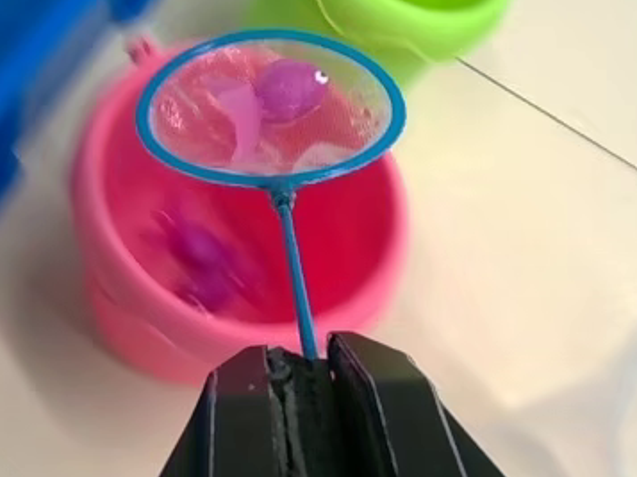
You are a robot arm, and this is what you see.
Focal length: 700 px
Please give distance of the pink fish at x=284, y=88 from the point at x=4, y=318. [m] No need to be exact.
0.14 m
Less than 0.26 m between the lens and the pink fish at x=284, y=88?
Yes
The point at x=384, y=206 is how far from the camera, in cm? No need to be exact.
24 cm
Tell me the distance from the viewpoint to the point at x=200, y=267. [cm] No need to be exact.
27 cm
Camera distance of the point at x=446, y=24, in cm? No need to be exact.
29 cm
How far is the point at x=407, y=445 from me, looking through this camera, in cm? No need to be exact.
6 cm
